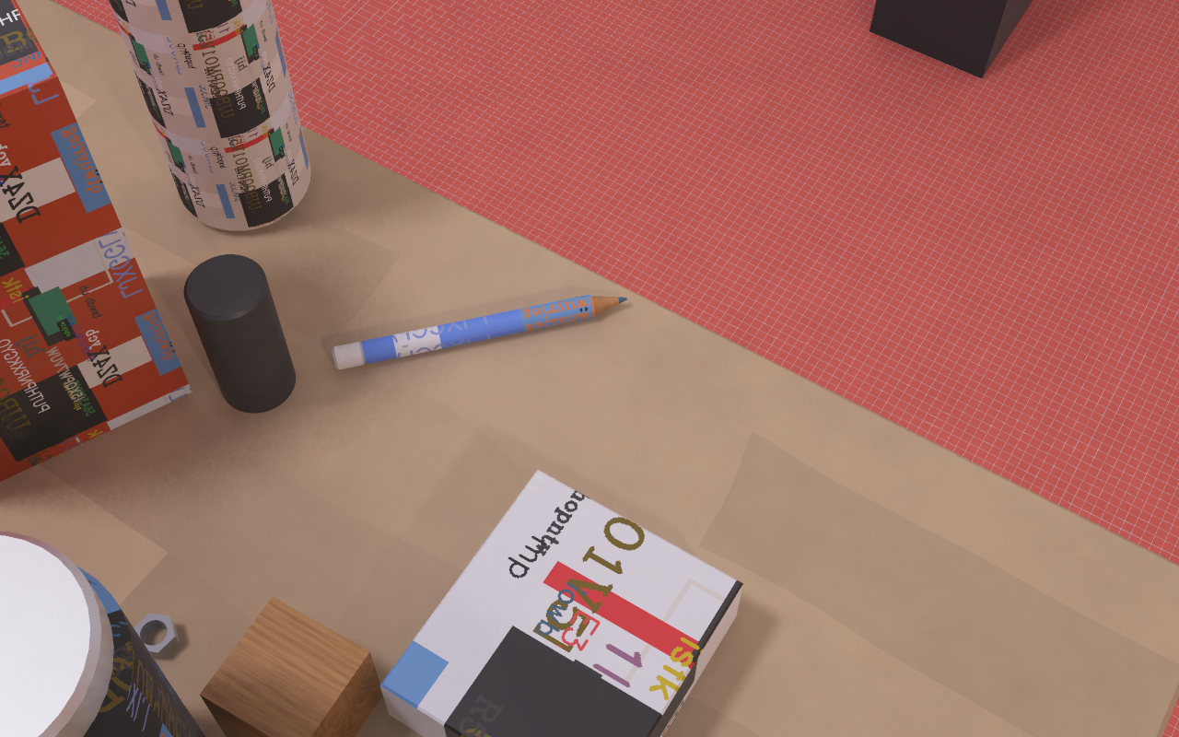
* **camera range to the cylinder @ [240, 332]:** 488 millimeters.
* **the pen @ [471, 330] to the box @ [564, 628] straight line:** 134 millimeters.
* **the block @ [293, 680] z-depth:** 439 millimeters.
